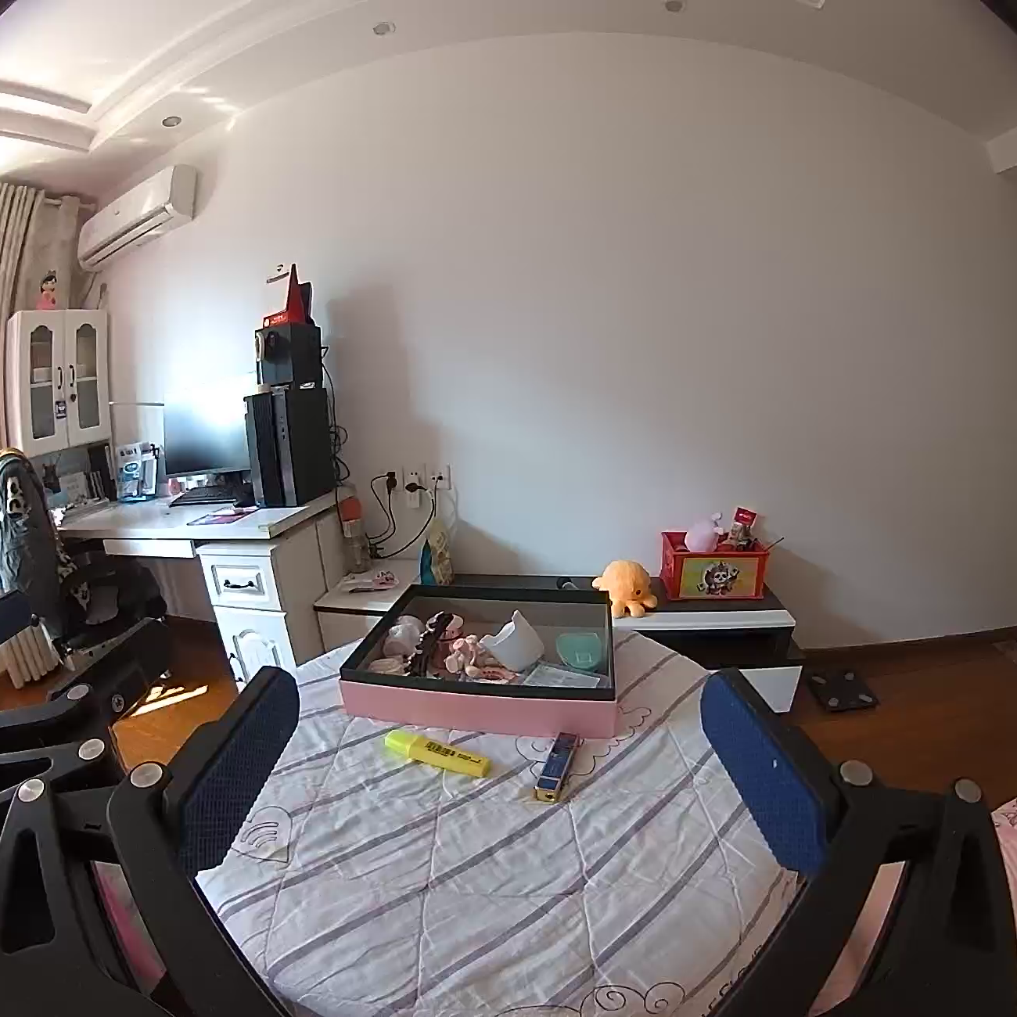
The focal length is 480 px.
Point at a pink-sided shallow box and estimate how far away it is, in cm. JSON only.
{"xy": [542, 711], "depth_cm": 43.8}
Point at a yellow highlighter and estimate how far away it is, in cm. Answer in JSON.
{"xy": [411, 746], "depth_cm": 41.5}
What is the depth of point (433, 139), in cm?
134.0
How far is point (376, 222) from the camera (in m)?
1.464
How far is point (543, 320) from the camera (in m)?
1.485
